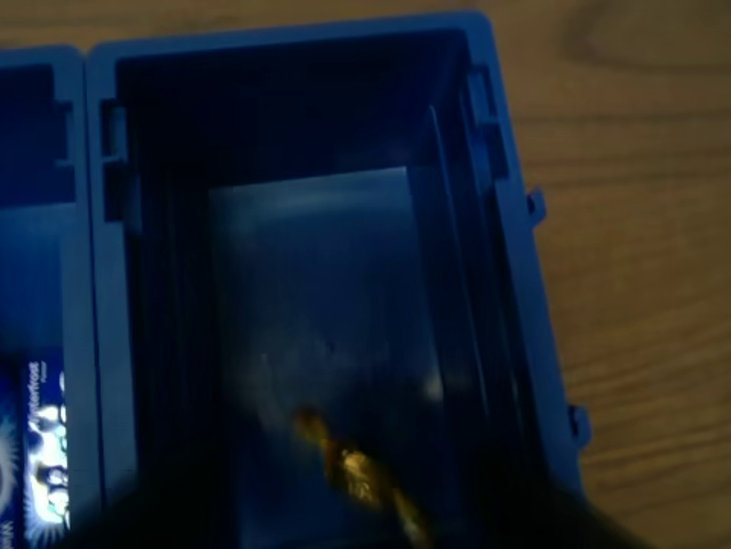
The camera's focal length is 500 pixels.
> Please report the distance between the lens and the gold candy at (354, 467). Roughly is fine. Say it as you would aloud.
seventeen centimetres
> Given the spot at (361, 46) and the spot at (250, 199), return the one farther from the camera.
the spot at (250, 199)
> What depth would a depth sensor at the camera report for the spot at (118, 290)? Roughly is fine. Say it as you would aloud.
eleven centimetres
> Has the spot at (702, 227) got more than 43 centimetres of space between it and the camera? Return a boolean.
false
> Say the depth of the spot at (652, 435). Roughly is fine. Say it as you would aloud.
twenty centimetres
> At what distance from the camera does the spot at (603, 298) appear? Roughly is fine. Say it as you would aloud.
twenty-one centimetres
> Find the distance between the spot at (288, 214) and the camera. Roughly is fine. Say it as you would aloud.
nineteen centimetres
